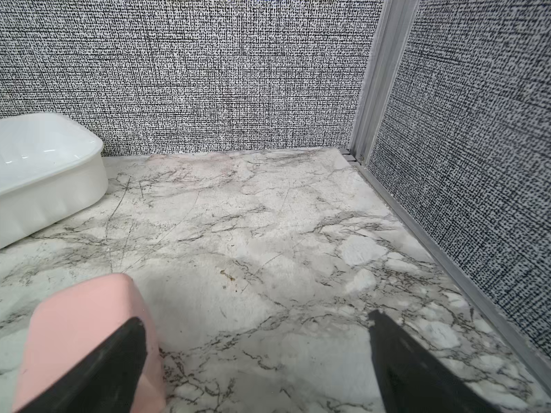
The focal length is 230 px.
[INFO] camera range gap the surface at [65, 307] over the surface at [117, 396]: 39 millimetres.
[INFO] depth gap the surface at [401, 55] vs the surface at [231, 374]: 235 millimetres.
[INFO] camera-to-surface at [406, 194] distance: 427 millimetres.
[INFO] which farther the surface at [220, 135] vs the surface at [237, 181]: The surface at [220, 135].
